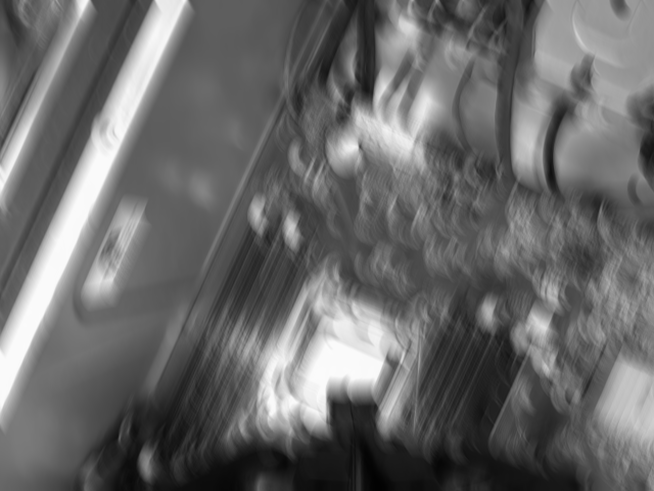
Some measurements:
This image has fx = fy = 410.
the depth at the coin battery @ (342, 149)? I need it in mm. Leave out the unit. 229
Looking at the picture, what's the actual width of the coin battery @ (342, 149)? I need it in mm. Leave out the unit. 21
